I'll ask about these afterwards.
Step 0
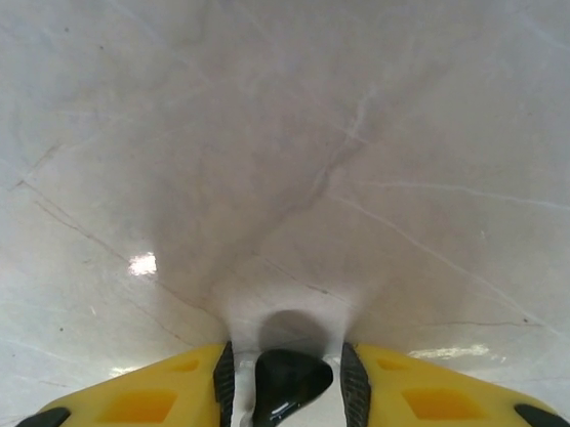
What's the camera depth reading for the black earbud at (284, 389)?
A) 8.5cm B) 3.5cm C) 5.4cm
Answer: A
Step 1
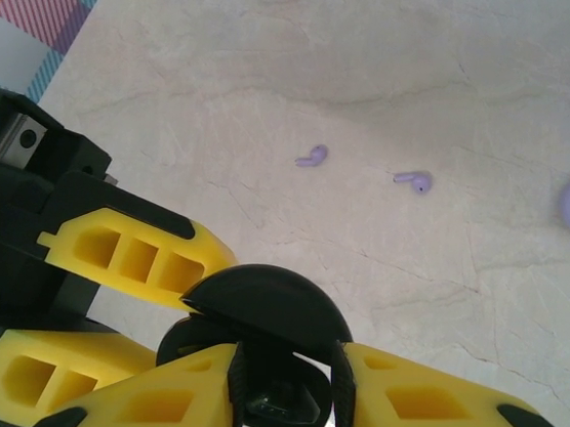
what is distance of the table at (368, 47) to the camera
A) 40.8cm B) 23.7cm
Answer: A
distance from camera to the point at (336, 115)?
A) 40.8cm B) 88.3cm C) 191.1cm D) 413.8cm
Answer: A
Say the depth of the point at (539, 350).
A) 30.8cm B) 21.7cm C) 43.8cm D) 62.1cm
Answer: A
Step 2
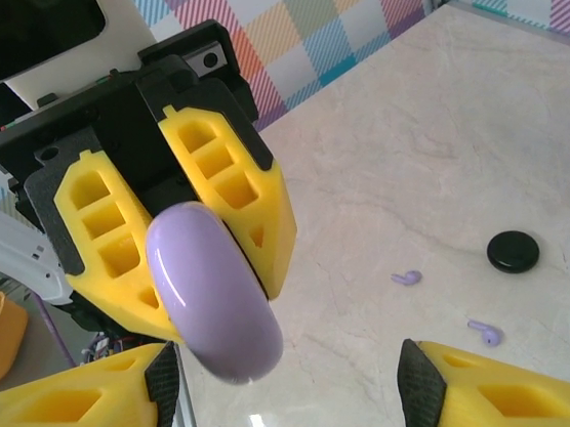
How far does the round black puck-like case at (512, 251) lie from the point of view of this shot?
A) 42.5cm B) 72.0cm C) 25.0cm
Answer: A
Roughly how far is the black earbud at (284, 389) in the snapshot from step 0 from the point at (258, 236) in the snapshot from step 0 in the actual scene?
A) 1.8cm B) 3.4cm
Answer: B
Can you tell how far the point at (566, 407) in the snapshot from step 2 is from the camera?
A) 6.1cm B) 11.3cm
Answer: A
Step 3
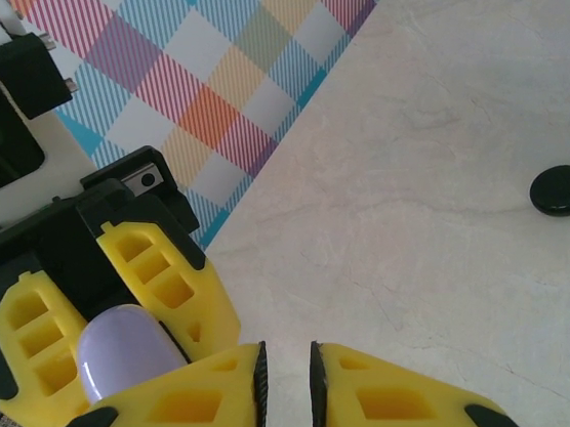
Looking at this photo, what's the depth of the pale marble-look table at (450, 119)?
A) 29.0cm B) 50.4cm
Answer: B
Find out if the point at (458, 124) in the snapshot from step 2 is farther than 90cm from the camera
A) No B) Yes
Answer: A
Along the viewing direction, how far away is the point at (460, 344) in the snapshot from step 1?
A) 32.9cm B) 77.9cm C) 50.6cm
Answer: A
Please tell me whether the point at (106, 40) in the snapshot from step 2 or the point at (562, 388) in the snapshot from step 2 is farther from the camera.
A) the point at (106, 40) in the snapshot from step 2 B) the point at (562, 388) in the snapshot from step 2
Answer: A
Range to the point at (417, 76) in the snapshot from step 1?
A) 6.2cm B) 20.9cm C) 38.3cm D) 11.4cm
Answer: C
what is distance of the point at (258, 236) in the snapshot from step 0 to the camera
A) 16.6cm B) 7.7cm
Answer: B
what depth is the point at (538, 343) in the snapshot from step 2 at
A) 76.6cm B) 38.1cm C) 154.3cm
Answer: B
